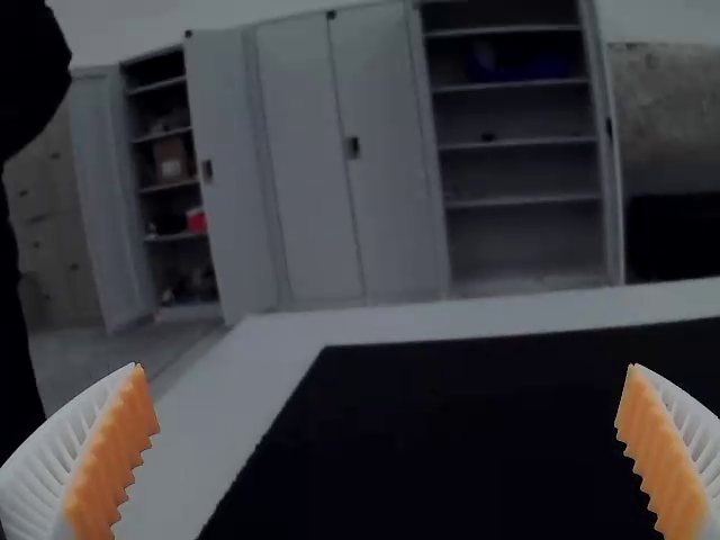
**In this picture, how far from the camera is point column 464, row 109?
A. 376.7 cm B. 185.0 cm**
A.

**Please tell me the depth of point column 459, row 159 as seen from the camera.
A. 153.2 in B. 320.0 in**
A.

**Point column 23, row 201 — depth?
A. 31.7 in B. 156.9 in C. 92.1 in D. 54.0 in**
B.

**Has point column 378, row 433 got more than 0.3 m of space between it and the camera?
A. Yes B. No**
A.

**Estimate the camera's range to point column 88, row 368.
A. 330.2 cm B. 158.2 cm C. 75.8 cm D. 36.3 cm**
A.

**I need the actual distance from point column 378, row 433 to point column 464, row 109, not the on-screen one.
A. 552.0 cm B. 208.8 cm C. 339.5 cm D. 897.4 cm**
C.

